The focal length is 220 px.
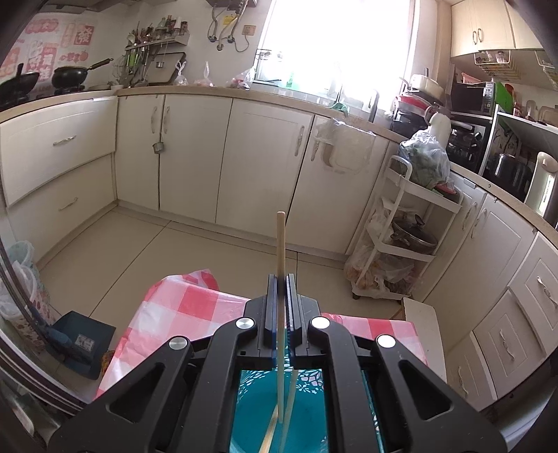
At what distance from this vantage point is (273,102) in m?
0.83

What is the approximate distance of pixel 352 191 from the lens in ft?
3.22

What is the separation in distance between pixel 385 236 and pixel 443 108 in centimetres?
84.0

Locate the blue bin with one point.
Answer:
(258, 414)

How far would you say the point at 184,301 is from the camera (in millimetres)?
308

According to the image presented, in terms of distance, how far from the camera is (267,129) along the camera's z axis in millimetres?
889

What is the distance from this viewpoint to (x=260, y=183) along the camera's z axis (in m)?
1.02

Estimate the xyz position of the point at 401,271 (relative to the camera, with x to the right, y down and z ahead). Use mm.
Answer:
(627, 231, 942)

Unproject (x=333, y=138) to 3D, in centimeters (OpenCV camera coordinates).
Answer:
(22.1, -34.4, 77.2)

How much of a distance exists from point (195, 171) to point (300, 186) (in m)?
0.53

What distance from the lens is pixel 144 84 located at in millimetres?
1006

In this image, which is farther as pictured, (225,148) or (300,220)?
(300,220)

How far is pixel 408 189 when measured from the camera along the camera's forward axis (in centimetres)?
69.5

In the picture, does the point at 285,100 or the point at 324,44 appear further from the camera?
the point at 324,44

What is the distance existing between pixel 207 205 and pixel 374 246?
33.71 inches

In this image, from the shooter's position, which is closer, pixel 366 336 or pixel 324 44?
pixel 366 336

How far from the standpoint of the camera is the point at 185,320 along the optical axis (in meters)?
0.28

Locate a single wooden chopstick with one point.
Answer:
[280, 244]

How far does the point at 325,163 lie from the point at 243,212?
0.48 meters
